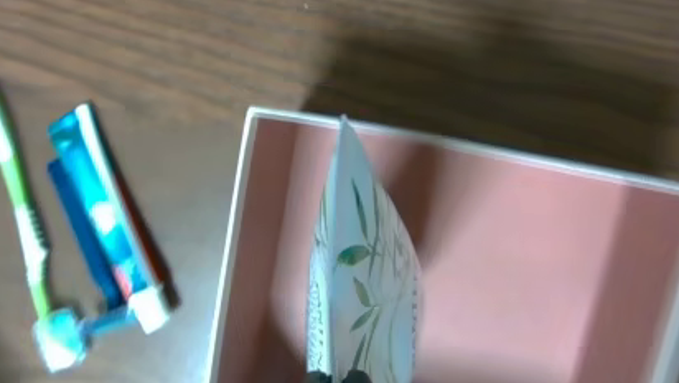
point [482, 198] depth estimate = 304mm.
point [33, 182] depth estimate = 345mm.
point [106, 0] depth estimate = 325mm.
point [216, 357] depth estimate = 242mm.
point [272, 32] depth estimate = 313mm.
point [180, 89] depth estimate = 324mm.
